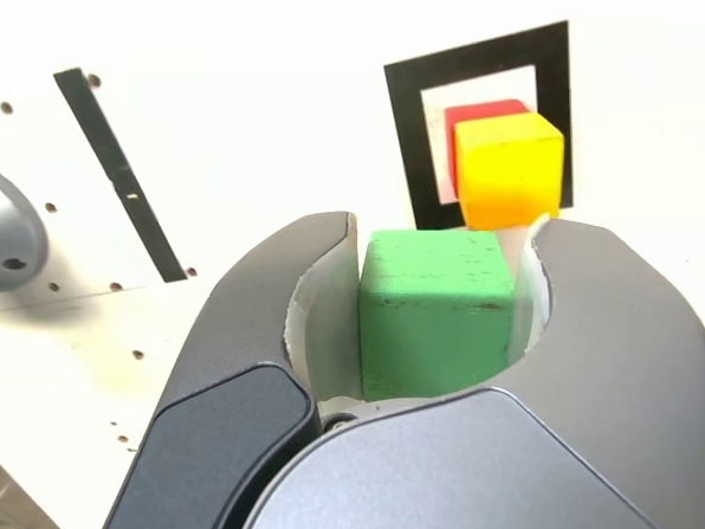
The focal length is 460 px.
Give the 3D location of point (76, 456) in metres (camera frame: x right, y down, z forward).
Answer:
(-0.277, 0.192, 0.463)

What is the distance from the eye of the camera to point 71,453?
1.513 ft

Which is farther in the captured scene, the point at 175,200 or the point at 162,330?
the point at 162,330

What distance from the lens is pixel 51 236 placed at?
1.079 ft

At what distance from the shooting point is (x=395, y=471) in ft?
0.18

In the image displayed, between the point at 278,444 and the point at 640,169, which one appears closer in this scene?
the point at 278,444

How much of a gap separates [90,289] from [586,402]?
37.1cm

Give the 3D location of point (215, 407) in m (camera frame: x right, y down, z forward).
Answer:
(-0.020, 0.021, 0.068)

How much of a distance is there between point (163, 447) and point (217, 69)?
24.5cm

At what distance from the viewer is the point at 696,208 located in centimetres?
27.6

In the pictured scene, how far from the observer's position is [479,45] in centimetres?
24.2

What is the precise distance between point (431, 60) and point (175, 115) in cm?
15.3

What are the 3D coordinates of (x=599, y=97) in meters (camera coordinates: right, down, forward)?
(0.136, -0.092, 0.250)

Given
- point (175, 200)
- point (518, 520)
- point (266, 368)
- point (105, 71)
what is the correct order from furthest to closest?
point (175, 200) → point (105, 71) → point (266, 368) → point (518, 520)

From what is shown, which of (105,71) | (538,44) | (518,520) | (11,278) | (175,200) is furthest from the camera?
(11,278)

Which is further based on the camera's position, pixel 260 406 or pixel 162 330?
pixel 162 330

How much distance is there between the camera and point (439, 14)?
0.24 metres

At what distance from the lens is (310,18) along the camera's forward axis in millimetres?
243

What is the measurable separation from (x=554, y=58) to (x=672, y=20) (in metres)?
0.06

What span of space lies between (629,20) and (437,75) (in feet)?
0.33

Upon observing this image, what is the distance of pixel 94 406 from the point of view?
42.1 centimetres

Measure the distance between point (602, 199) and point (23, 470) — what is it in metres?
0.59

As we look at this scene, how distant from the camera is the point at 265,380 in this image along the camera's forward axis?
71 millimetres
